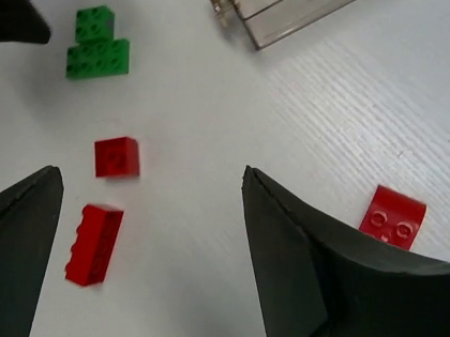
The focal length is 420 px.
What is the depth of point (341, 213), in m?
0.300
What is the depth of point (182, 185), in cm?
34.8
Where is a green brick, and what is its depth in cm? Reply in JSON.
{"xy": [103, 58], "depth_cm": 39.0}
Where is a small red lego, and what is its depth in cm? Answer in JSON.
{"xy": [394, 216], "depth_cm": 27.1}
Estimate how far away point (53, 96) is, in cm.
41.5
